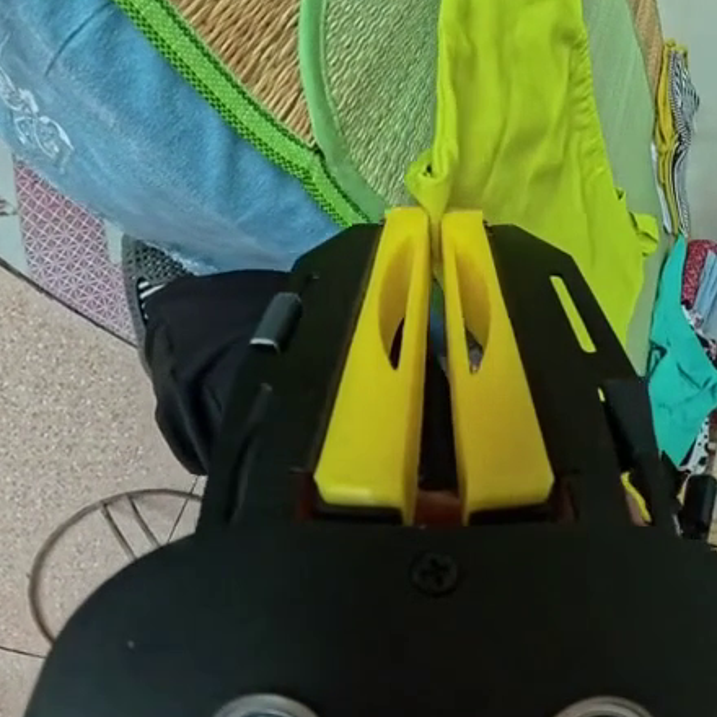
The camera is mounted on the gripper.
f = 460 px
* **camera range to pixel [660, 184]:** 89.5 cm
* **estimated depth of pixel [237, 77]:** 17.2 cm
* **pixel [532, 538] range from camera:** 5.7 cm
